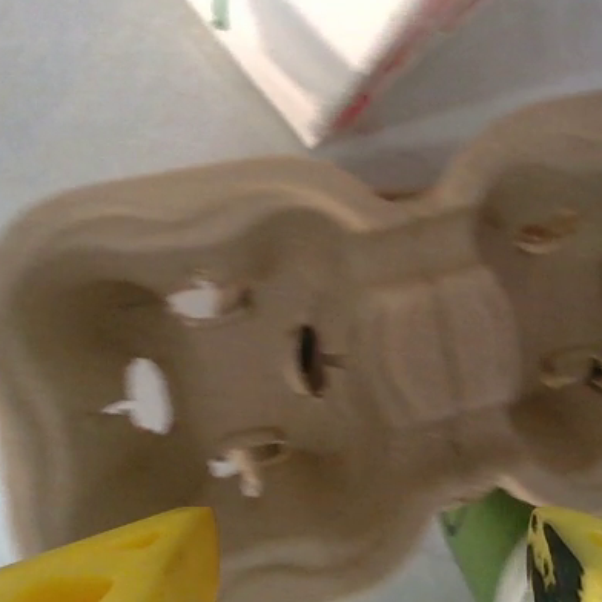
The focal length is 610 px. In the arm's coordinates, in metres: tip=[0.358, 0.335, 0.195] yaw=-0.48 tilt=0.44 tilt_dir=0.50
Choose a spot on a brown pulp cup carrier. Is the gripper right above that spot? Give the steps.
Brown pulp cup carrier: pixel (570, 326)
Where the gripper would land: (294, 402)
Error right in the image: about 0.092 m
Error up in the image: about 0.020 m
Image right, in the arm's axes = (cos(yaw), sin(yaw)) = (cos(-0.48), sin(-0.48)) = (0.887, -0.462)
Image up, in the arm's axes = (-sin(yaw), cos(yaw)) = (0.462, 0.887)
Move = error right * image right + error up * image up = 0.092 * (0.887, -0.462) + 0.020 * (0.462, 0.887) = (0.091, -0.025) m
Goal = tip + move = (0.358, 0.335) + (0.091, -0.025) = (0.449, 0.310) m
Distance to move = sqrt(0.091^2 + (-0.025)^2) = 0.094 m
Lined up (within 0.02 m)? 0.094 >= 0.02, so no
